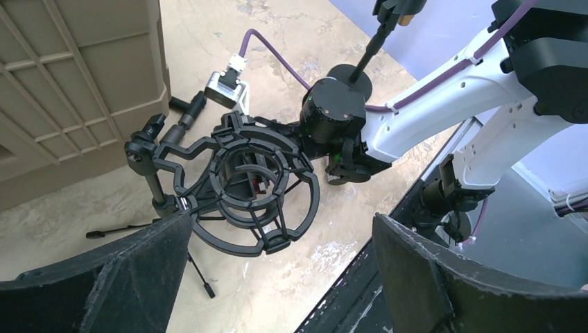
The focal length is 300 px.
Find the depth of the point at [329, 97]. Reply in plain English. The camera is separated from the point at [329, 97] by 328 mm.
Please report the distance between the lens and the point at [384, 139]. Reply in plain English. The scene depth at the point at [384, 139] is 359 mm.
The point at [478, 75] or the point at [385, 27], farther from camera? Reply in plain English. Given the point at [478, 75] and the point at [385, 27], the farther one from the lens is the point at [385, 27].
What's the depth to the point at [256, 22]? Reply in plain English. The distance between the lens and the point at [256, 22] is 693 mm.
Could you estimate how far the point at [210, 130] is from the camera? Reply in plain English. The point at [210, 130] is at a depth of 547 mm.
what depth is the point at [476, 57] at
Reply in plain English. The scene depth at the point at [476, 57] is 271 mm.
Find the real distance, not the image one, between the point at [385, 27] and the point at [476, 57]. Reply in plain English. The point at [385, 27] and the point at [476, 57] sit about 292 mm from each other.
